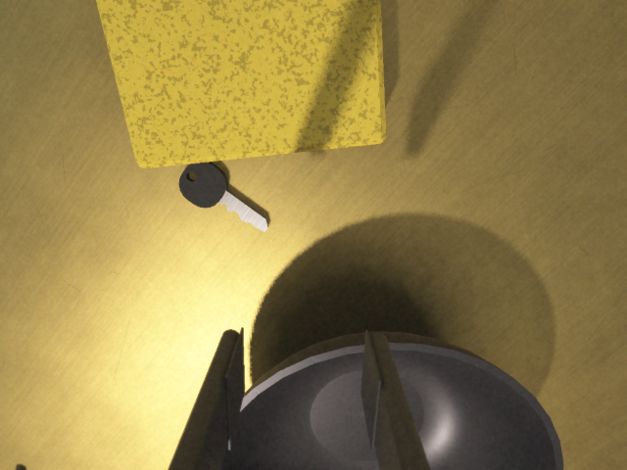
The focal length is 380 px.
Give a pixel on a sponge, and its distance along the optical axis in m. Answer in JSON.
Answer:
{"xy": [246, 76], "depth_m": 0.122}

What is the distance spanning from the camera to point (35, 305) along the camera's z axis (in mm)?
179

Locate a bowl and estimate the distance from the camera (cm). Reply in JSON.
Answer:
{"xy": [436, 391], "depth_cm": 19.0}

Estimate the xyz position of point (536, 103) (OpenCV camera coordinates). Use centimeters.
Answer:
(8.9, -5.3, 15.2)

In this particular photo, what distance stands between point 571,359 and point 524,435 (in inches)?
2.07

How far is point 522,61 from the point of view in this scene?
147mm

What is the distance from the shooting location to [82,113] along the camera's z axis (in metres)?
0.152

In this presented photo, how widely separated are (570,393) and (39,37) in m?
0.288

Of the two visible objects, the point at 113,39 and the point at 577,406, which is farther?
the point at 577,406

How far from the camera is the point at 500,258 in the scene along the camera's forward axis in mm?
173

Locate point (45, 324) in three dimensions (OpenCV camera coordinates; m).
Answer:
(-0.128, 0.043, 0.182)

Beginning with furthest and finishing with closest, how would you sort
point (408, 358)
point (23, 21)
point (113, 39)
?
1. point (408, 358)
2. point (23, 21)
3. point (113, 39)

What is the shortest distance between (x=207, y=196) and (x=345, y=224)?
0.198 ft

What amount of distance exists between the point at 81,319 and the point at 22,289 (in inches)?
1.15

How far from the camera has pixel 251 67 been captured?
121 mm

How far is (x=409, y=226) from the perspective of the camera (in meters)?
0.168

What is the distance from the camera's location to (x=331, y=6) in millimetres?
116

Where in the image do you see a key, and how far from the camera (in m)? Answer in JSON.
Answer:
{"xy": [217, 192], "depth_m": 0.159}

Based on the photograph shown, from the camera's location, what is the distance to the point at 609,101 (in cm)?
15.2
